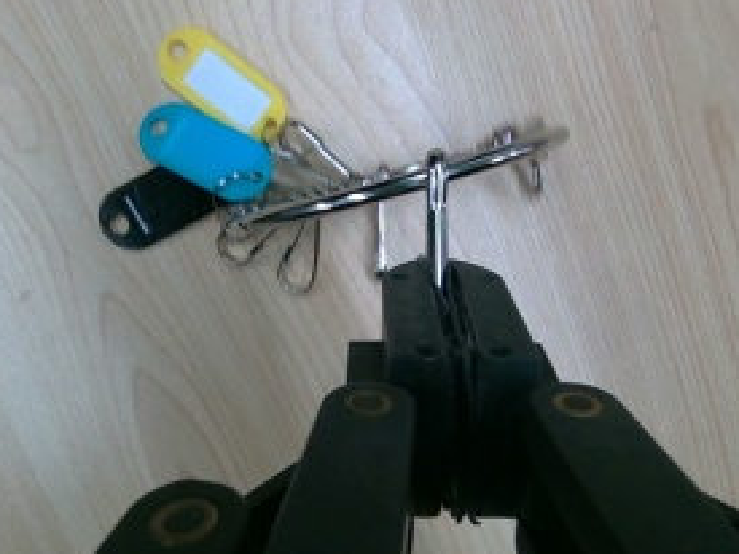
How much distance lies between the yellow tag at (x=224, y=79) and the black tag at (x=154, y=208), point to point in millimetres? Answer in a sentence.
The 3D distance between the yellow tag at (x=224, y=79) and the black tag at (x=154, y=208) comes to 48 millimeters.
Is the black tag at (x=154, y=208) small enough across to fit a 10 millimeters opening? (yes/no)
No.
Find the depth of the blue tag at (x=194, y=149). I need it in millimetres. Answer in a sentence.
The estimated depth of the blue tag at (x=194, y=149) from the camera is 184 millimeters.
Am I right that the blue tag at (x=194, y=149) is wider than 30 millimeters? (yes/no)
No.
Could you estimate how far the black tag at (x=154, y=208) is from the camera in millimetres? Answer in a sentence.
The camera depth at the black tag at (x=154, y=208) is 191 millimeters.
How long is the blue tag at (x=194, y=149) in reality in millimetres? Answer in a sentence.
The longest visible dimension of the blue tag at (x=194, y=149) is 43 millimeters.
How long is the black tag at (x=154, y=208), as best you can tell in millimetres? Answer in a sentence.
The real-world length of the black tag at (x=154, y=208) comes to approximately 34 millimeters.
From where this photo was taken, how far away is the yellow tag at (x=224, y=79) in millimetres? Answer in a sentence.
The distance from the camera to the yellow tag at (x=224, y=79) is 188 millimeters.
